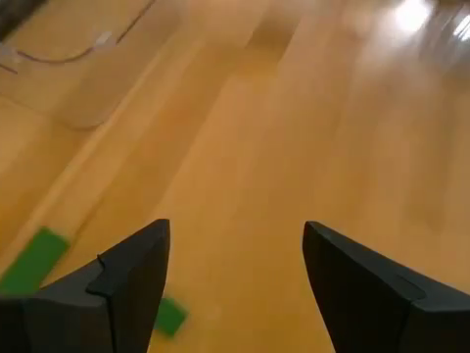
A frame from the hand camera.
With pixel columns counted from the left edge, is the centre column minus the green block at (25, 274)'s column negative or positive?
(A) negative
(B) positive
B
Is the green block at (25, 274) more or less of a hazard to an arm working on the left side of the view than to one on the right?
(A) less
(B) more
B
